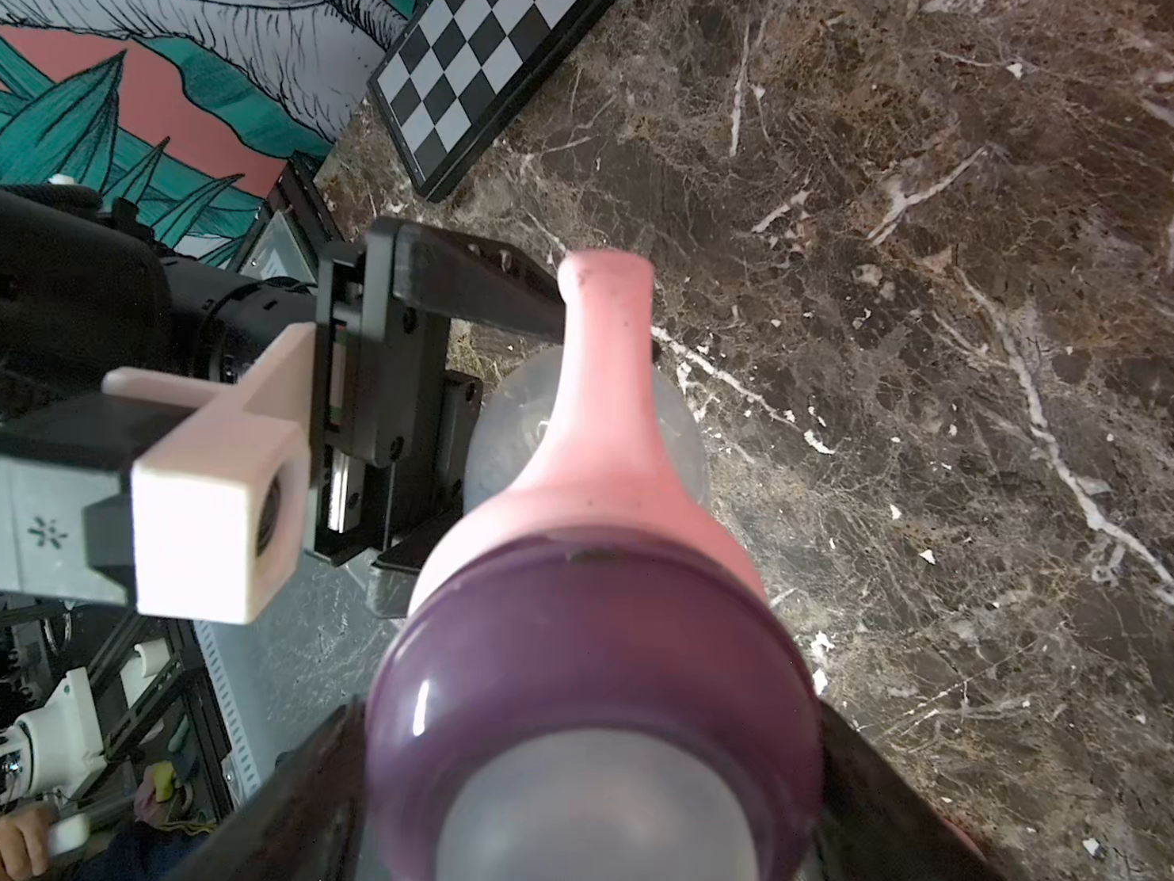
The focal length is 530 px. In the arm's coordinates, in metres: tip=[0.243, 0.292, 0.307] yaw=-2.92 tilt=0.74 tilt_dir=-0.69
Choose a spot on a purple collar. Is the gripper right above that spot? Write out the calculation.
Purple collar: at (590, 661)
Spot straight below the gripper: (573, 730)
Offset right in the image ≈ 0.018 m
Offset up in the image ≈ 0.022 m
Image right, in the arm's axes = (cos(yaw), sin(yaw)) = (cos(-2.92), sin(-2.92)) = (-0.976, -0.220)
Image up, in the arm's axes = (-sin(yaw), cos(yaw)) = (0.220, -0.976)
Move = offset right × image right + offset up × image up = 0.018 × (-0.976, -0.220) + 0.022 × (0.220, -0.976) = (-0.013, -0.025) m
New position = tip + move = (0.243, 0.292) + (-0.013, -0.025) = (0.230, 0.267) m
Distance to move = √((-0.013)² + (-0.025)²) = 0.028 m
Lined up (within 0.02 m)? 0.028 ≥ 0.02, so no
